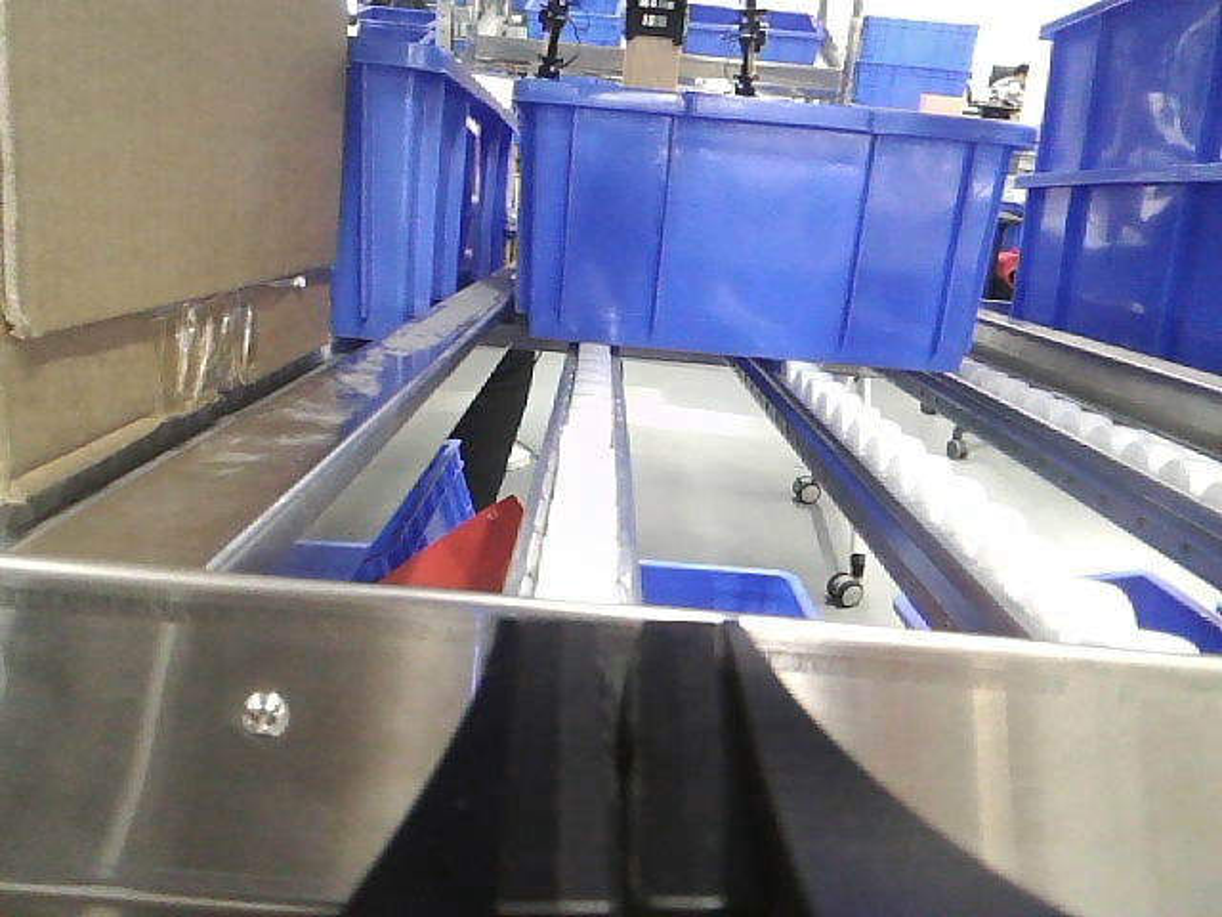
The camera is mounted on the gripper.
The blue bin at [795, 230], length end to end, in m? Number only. 0.331
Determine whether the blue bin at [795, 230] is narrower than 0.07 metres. no
